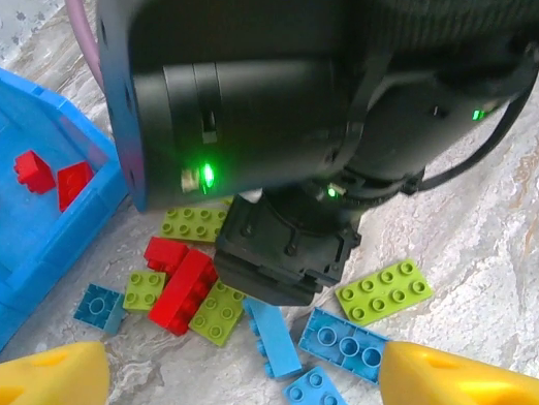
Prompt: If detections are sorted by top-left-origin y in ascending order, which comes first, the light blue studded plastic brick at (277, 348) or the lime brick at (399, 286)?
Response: the lime brick

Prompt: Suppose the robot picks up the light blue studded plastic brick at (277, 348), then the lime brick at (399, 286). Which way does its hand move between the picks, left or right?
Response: right

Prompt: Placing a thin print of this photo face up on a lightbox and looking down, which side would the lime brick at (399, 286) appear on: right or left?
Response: right

